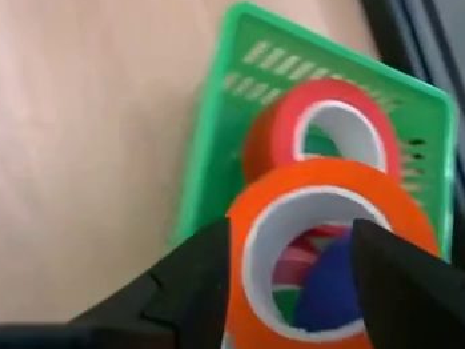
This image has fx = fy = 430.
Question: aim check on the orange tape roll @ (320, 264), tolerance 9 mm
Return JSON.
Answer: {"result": false}

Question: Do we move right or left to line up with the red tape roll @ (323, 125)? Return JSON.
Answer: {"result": "right"}

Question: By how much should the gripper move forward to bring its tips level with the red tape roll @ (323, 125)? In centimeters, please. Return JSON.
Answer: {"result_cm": 6.8}

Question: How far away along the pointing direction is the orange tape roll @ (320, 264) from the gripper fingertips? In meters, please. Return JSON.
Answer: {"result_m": 0.018}

